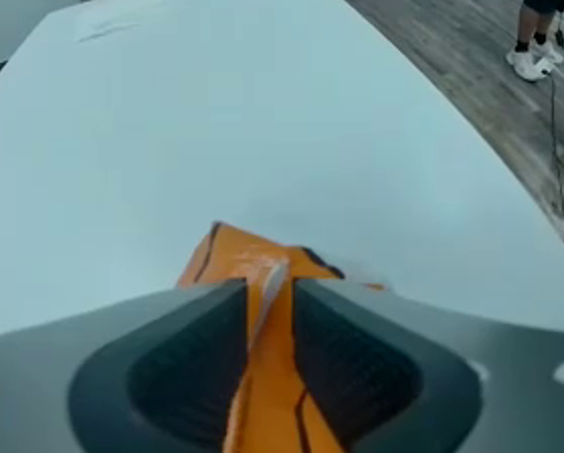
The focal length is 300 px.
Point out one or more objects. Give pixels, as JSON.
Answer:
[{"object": "tissue", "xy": [259, 282]}]

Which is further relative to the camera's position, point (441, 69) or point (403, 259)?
point (441, 69)

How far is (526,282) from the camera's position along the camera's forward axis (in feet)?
0.53

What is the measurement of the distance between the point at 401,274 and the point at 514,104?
59.81 inches

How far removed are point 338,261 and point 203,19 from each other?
1.169ft

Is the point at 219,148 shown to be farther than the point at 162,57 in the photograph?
No

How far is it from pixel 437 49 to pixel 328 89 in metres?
1.60

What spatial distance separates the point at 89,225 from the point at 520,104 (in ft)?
5.47

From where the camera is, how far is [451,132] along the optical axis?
21.4 centimetres

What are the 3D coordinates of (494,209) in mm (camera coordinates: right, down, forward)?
(141, -4, 183)

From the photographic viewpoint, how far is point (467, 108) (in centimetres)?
115.2

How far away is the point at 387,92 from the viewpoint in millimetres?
239

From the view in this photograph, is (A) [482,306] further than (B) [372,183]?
No

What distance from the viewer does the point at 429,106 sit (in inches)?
8.98

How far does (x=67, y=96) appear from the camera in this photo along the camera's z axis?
26.7cm

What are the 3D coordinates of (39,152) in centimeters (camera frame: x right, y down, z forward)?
(-22.6, -5.6, 22.9)

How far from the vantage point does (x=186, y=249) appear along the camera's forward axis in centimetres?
18.9

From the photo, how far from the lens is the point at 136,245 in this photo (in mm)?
190
